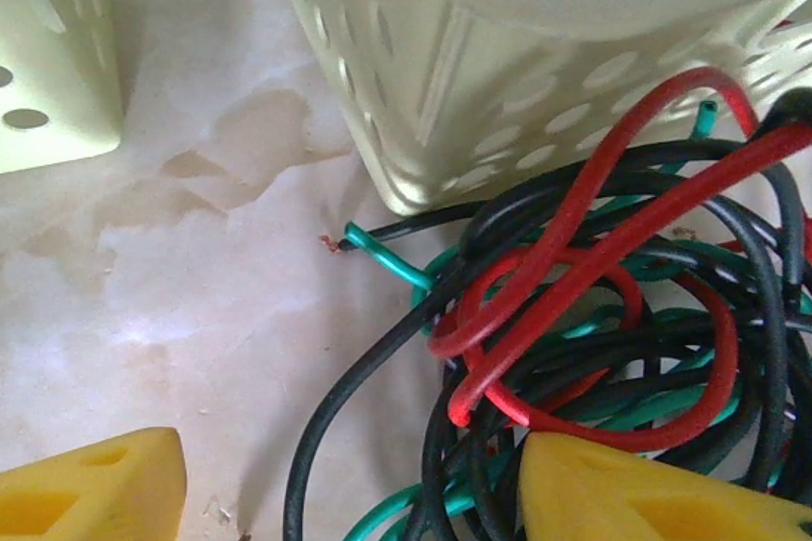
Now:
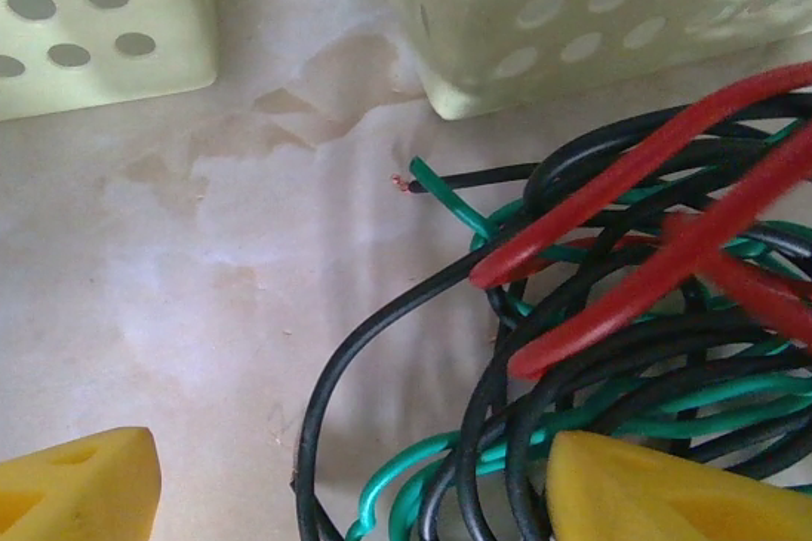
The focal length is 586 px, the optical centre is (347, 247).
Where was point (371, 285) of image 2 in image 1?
[290, 357]
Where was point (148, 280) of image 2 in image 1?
[55, 364]
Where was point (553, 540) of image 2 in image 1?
on the gripper
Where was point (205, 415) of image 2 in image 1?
hidden
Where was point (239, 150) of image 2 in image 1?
[147, 218]
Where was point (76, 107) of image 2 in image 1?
out of view
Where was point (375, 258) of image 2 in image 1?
[292, 328]
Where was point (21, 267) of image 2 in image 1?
out of view
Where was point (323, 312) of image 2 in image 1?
[240, 388]
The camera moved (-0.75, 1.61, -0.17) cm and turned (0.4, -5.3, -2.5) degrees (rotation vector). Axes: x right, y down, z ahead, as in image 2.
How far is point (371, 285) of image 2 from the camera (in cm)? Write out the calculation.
Same point in image 1: (290, 357)
Lens distortion: small
Corrected for the turn = (290, 357) rotated by (-0.4, 5.3, 2.5) degrees = (340, 359)
Disparity in y = 359 - 285 = 74 px
Pixels from centre = 359 - 247 = 112 px
Depth = (focal length * move down - pixels from centre * move ahead) / disparity = (586 * 1.61 - 112 * (-0.17)) / 74 = (943.46 - (-19.04)) / 74 = 962.5 / 74 = 13.0 cm
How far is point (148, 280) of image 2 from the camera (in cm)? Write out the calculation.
Same point in image 1: (55, 364)
Lens distortion: small
Corrected for the turn = (55, 364) rotated by (-0.4, 5.3, 2.5) degrees = (115, 352)
Disparity in y = 352 - 280 = 72 px
Pixels from centre = 352 - 247 = 105 px
Depth = (focal length * move down - pixels from centre * move ahead) / disparity = (586 * 1.61 - 105 * (-0.17)) / 72 = (943.46 - (-17.85)) / 72 = 961.31 / 72 = 13.4 cm
